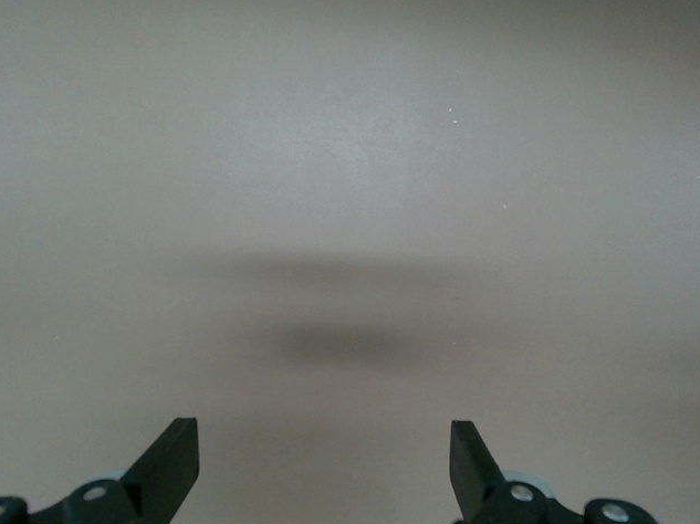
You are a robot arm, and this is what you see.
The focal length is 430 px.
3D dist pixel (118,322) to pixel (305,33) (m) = 0.360
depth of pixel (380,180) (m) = 0.447
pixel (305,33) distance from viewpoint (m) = 0.427
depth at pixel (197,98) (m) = 0.434
